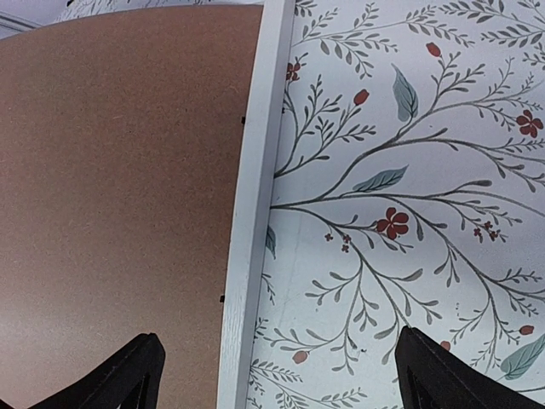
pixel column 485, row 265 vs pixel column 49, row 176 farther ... pixel column 49, row 176
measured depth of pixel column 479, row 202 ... 4.5 inches
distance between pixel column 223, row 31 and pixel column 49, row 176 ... 6.3 inches
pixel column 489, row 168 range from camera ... 4.4 inches
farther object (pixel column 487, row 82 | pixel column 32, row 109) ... pixel column 32, row 109
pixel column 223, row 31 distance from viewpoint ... 6.4 inches
